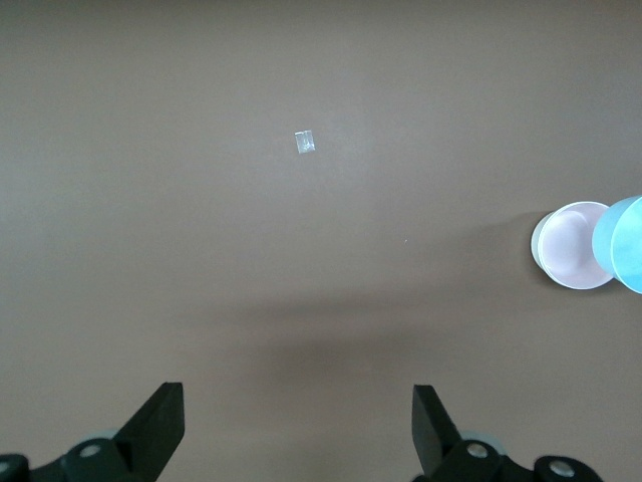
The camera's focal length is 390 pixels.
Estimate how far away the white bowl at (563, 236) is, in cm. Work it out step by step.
Real span ≈ 11.7 cm
Edges: (567, 205), (573, 289)
Span in the image = √((573 − 567)² + (289 − 205)²) = 84 px
Distance from the camera = focal length × real span / span in the image = 390 × 11.7 / 84 = 54.3 cm
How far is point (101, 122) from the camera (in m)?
0.546
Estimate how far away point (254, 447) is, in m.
0.594
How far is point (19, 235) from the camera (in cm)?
56.5
